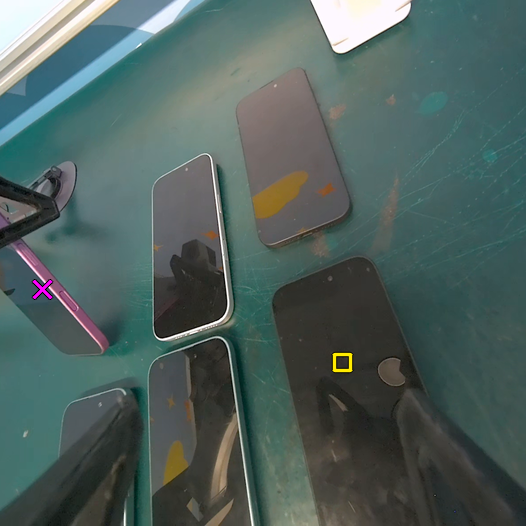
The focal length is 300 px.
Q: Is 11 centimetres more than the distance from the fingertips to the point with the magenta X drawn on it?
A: No
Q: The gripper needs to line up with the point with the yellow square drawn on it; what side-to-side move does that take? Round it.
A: Right by 5 centimetres
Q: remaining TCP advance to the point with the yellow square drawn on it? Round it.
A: 6 centimetres
